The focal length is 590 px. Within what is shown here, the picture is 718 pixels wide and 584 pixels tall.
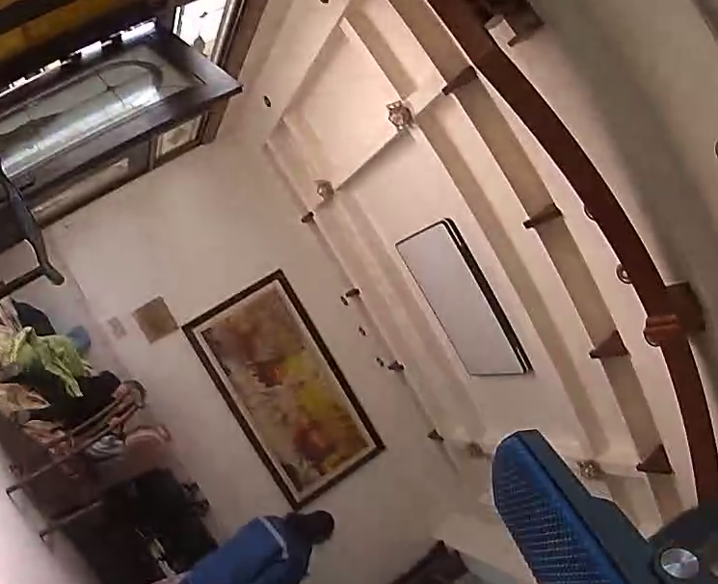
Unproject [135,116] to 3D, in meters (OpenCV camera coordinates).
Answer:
(-0.835, -0.672, 2.078)

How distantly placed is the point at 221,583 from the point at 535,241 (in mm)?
2162

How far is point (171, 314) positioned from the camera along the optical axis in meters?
3.904

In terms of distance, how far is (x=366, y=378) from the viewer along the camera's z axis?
14.046ft

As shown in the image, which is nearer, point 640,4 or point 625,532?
point 625,532

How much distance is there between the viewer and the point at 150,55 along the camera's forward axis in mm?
2245

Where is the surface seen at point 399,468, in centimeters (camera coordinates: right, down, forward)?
(32.9, 129.6, 426.9)

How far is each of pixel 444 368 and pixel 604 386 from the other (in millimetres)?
1381

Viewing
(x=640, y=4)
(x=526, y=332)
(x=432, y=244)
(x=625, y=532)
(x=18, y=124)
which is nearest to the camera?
(x=625, y=532)

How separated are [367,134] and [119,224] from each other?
74.28 inches

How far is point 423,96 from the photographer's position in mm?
2632

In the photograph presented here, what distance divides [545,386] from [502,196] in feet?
3.509

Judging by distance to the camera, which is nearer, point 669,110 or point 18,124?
point 669,110

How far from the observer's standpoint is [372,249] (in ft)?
12.679

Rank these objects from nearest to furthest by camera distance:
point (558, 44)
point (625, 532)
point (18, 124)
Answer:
point (625, 532)
point (558, 44)
point (18, 124)

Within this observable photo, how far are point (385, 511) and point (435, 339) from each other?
1364mm

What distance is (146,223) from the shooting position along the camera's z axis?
3.940 metres

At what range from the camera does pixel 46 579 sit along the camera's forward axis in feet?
8.718

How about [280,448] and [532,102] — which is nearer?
[532,102]

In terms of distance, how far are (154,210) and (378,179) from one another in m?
1.642

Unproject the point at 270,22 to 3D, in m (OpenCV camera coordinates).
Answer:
(-0.462, -1.534, 3.127)

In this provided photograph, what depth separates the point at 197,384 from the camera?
12.797 feet

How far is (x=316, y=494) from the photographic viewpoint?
4.071 m
